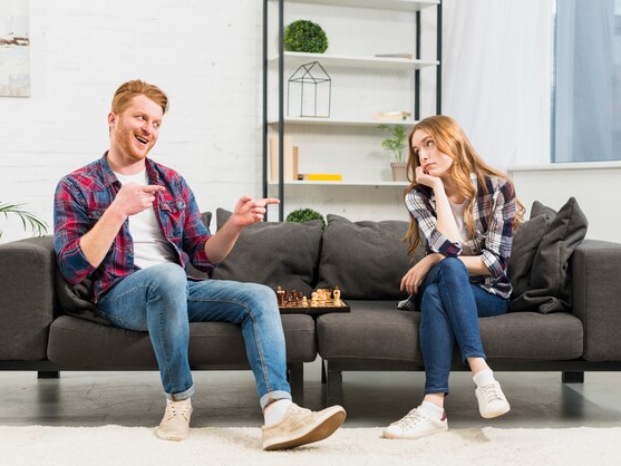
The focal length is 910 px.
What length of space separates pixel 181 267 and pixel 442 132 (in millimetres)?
971

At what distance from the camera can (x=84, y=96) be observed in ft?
16.2

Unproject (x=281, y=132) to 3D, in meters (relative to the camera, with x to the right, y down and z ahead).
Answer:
(-0.16, -0.55, 4.97)

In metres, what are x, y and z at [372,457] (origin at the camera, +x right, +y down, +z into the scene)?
(0.17, 0.62, 2.50)

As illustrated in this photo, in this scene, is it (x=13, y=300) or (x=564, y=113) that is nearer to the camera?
(x=13, y=300)

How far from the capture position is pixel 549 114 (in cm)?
491

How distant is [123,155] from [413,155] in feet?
3.19

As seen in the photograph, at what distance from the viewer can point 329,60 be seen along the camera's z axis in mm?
5151

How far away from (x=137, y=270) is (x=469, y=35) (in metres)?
2.96

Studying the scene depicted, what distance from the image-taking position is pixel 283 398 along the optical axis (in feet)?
8.58

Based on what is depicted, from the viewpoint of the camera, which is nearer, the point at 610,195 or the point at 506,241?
the point at 506,241

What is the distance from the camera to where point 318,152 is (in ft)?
17.5

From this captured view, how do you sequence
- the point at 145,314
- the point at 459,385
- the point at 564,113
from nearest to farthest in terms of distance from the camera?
the point at 145,314, the point at 459,385, the point at 564,113

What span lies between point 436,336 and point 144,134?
3.70 feet

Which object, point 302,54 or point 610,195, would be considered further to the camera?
point 302,54

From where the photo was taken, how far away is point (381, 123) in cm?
517

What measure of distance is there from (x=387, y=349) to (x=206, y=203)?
2.51 meters

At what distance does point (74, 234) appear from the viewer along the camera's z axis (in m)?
2.83

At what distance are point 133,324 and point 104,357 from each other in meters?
0.14

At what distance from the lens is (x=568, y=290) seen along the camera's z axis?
3058 mm

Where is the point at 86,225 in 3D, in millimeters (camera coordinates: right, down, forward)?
(-709, -23, 2883)

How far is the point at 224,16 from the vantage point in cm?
513

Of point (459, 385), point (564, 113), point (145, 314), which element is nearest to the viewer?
point (145, 314)
